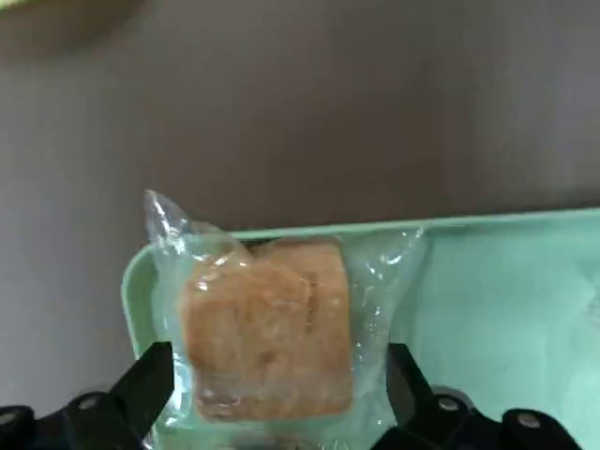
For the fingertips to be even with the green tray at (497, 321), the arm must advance 1.9 inches.
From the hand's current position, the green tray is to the right.
